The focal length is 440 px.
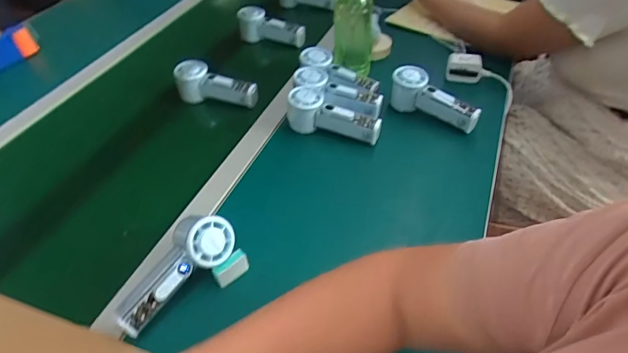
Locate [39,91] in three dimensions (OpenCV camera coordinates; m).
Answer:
(-0.700, -0.217, 1.113)

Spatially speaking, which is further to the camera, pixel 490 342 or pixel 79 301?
pixel 79 301

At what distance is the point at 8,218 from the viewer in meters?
1.102

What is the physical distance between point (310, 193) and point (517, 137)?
43.4 cm

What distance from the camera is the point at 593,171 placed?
0.830 m

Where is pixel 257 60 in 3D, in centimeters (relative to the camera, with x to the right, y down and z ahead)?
(-13.2, -27.1, 101.3)

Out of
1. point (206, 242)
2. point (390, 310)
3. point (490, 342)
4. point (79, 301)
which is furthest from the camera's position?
point (79, 301)

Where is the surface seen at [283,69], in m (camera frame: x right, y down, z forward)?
(-0.072, -0.250, 1.021)

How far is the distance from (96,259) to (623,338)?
121.3 centimetres

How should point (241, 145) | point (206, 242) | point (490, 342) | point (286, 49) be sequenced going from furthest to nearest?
point (286, 49) → point (241, 145) → point (206, 242) → point (490, 342)

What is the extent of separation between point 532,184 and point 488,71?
0.268 metres

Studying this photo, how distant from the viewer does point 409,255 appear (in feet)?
1.243

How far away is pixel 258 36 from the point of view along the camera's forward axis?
3.077 feet

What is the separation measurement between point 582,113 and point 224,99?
659mm

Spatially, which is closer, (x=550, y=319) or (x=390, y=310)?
(x=550, y=319)

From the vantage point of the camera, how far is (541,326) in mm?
269

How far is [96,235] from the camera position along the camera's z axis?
1139 mm

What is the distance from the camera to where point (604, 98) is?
30.47 inches

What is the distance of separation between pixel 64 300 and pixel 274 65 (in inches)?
33.67

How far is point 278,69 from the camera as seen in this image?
102.7cm

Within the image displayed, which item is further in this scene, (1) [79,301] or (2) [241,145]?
(1) [79,301]

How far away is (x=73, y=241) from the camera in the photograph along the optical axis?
3.750 ft

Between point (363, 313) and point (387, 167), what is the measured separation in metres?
0.489
